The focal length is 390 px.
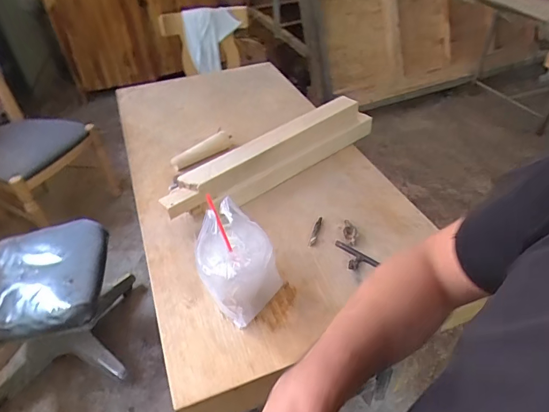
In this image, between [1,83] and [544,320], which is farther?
[1,83]

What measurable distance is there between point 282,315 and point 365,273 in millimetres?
190

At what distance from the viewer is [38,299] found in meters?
1.316

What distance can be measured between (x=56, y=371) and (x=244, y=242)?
1.297 m

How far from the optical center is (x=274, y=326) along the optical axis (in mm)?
697

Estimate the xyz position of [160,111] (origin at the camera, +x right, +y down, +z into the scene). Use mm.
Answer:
(-437, -363, 1511)

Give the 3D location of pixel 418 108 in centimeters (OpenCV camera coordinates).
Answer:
(93.0, -62.9, 254.4)

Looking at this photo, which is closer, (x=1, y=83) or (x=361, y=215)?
(x=361, y=215)

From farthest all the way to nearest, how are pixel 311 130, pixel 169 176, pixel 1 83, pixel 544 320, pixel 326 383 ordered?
pixel 1 83 > pixel 169 176 > pixel 311 130 > pixel 326 383 > pixel 544 320

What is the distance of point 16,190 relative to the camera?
5.963ft

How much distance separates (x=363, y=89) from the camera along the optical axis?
2490mm

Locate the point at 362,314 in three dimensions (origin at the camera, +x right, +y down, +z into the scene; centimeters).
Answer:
(8.4, 10.3, 37.4)

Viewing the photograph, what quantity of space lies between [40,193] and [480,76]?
2.753m

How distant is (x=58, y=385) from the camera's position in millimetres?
1518

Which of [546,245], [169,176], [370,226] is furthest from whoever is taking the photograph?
[169,176]

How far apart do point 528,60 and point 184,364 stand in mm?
2138

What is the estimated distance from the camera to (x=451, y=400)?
0.837 feet

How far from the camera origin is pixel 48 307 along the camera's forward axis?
4.265 feet

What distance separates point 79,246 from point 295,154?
942mm

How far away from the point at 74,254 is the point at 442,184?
5.897 feet

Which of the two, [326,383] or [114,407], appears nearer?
[326,383]

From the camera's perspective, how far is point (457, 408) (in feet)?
0.808

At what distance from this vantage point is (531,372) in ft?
0.686
